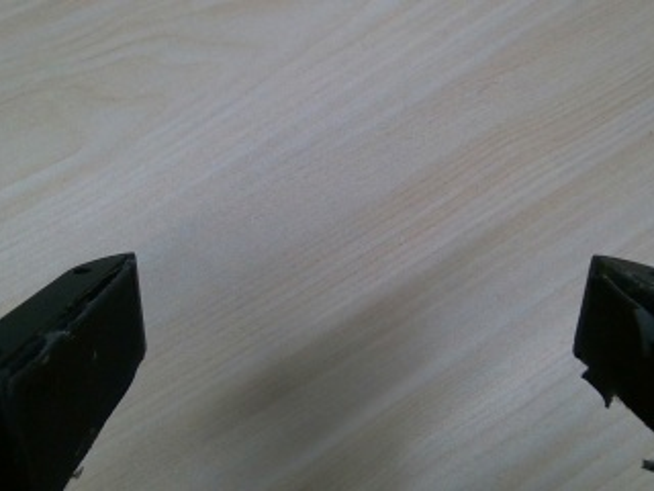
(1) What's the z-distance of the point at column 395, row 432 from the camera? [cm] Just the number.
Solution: 13.3
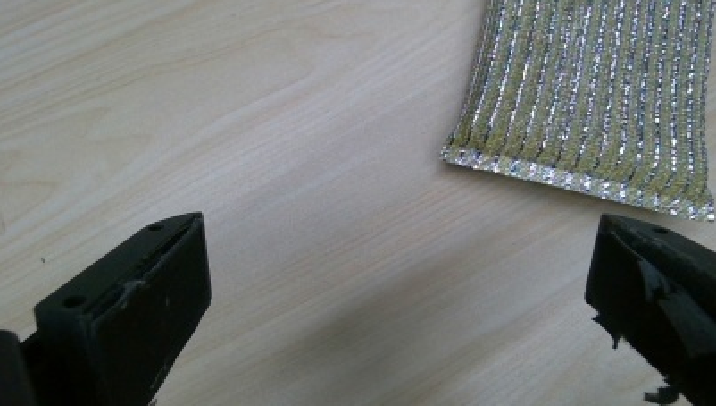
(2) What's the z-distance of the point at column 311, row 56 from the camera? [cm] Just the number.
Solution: 16.8
